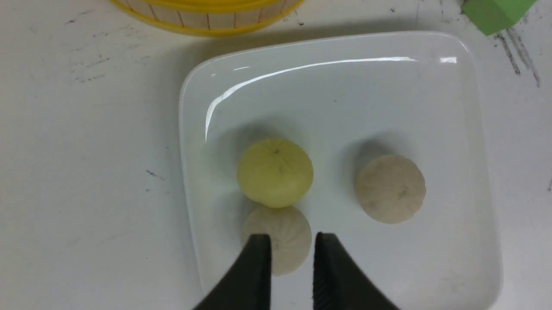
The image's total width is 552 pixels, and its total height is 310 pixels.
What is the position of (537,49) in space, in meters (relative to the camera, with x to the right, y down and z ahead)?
(0.221, -0.095, 0.333)

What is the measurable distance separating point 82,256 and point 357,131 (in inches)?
8.92

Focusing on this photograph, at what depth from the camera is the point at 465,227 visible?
32.0 centimetres

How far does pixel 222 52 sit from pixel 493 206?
0.843ft

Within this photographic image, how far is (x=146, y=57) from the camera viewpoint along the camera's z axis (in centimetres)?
28.9

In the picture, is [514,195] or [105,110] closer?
[105,110]

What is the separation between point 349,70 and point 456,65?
8.9 centimetres

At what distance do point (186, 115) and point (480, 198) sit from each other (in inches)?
9.72

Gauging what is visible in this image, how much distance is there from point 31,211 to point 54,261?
0.132 ft

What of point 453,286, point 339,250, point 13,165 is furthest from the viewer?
point 453,286

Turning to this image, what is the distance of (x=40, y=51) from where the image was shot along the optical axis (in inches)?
10.96

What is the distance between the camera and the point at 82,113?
0.930ft

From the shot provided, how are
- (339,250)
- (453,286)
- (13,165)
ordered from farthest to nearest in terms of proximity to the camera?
(453,286)
(13,165)
(339,250)

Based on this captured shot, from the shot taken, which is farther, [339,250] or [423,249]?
[423,249]

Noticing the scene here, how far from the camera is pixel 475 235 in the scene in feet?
1.052

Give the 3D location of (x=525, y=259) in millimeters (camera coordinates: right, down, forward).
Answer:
(214, 87, 337)

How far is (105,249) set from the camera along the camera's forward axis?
288 millimetres

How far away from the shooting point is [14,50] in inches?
10.87

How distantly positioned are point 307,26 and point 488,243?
0.771 ft

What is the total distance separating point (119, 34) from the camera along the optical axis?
0.286 meters

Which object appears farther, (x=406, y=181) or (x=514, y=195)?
(x=514, y=195)

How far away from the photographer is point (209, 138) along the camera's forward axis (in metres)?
0.291

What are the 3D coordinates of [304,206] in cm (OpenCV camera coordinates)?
(2.1, 3.6, 30.3)
